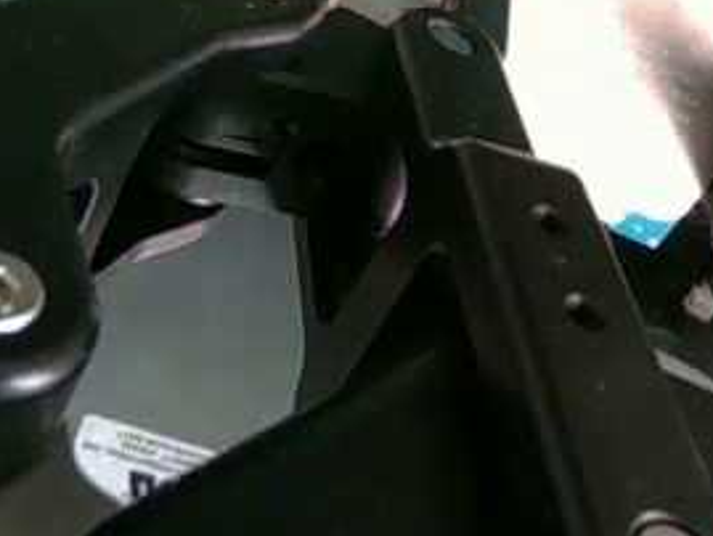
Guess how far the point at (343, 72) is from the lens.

About 109 millimeters.

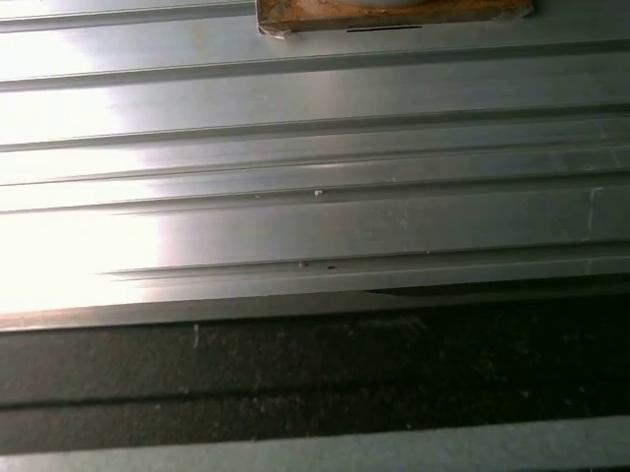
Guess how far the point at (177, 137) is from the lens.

About 229 millimeters.

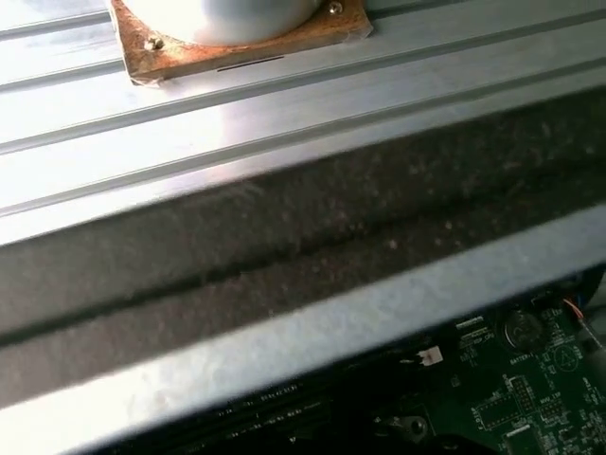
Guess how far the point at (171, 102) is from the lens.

About 229 millimeters.

